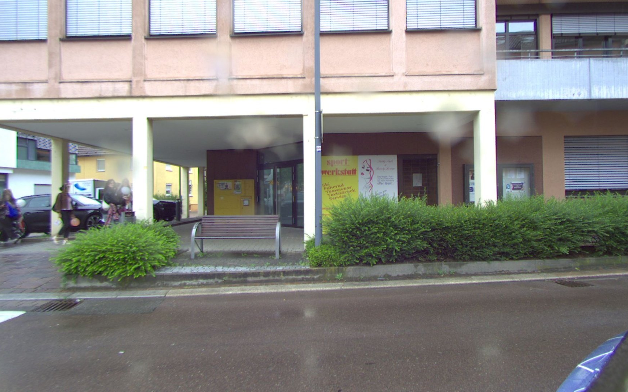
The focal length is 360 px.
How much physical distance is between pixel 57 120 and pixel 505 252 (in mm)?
10453

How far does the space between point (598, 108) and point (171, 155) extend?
1596 cm

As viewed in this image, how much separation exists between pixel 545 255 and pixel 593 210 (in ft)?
4.28

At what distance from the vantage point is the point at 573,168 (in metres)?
11.1

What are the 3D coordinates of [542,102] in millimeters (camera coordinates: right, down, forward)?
(6249, -2466, 10016)

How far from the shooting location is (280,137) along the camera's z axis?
1187 centimetres

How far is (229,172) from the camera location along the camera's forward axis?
14106mm

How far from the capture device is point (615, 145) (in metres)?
11.1

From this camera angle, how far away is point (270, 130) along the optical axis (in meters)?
10.4

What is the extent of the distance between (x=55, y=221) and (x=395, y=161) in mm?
9688

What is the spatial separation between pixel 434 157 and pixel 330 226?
600 centimetres

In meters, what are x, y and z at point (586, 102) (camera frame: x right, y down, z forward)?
(7.48, -2.49, 10.12)

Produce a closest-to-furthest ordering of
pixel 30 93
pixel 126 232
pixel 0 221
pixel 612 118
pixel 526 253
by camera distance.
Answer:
pixel 126 232 < pixel 526 253 < pixel 30 93 < pixel 0 221 < pixel 612 118

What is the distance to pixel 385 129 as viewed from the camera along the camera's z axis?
423 inches

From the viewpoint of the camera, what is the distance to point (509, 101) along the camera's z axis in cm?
971

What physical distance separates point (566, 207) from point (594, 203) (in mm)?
511

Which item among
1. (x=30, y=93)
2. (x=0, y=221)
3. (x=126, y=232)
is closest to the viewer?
(x=126, y=232)

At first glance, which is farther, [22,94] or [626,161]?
[626,161]

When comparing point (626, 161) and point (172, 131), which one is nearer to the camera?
point (172, 131)

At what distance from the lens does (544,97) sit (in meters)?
9.37

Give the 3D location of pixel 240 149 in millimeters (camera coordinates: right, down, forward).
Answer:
(-2894, -1788, 14072)

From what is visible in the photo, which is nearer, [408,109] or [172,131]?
[408,109]

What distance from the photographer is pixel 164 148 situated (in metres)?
13.8
